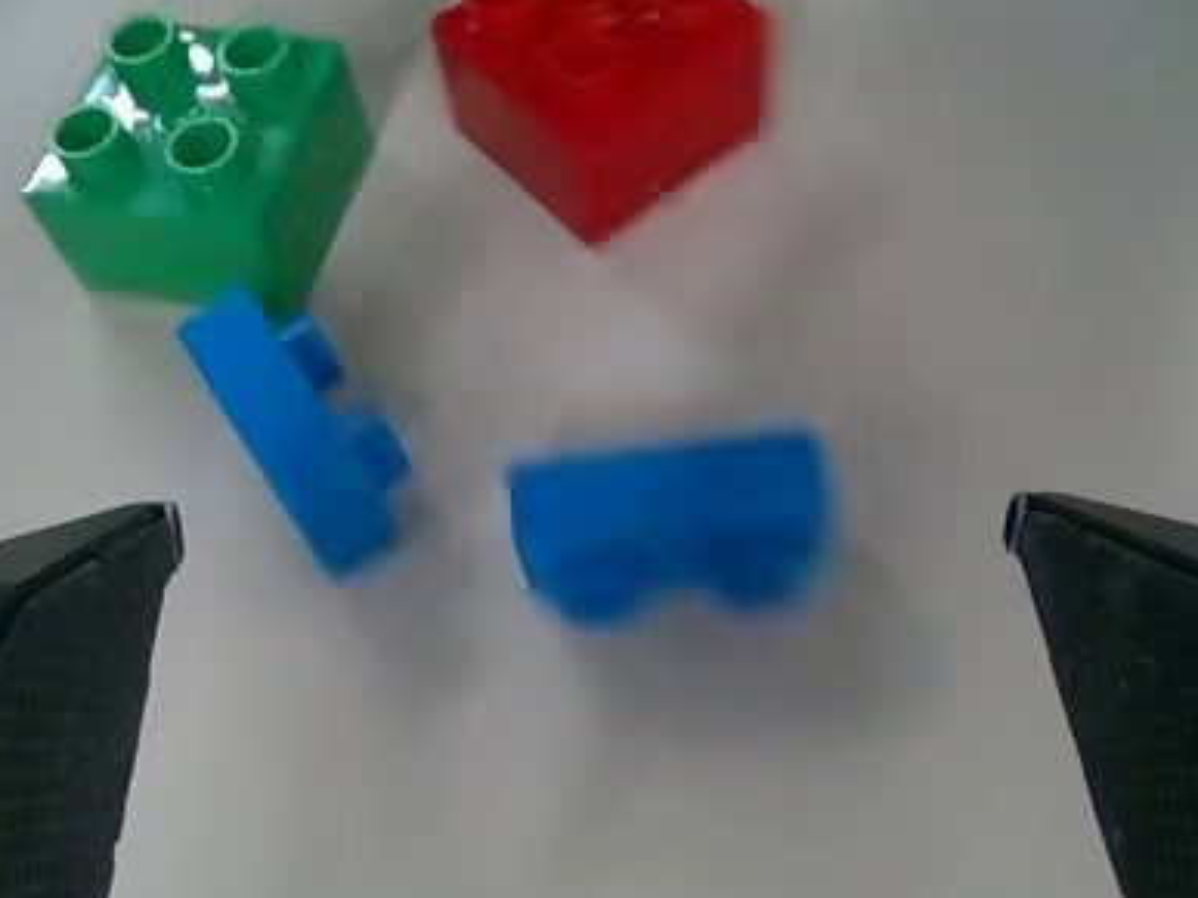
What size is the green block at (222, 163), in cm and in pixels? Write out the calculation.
Actual size ≈ 4.2 cm
Edges: (52, 140), (359, 182)
Size in the image = √((359 - 52)² + (182 - 140)²) = 310 px
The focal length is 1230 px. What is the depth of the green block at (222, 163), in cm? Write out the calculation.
Depth = focal length × actual size / size in the image = 1230 × 4.2 / 310 = 16.7 cm
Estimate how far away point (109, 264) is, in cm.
16.3
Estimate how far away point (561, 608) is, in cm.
13.4
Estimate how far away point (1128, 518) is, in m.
0.093
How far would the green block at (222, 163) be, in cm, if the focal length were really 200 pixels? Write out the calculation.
Depth = focal length × actual size / size in the image = 200 × 4.2 / 310 = 2.7 cm
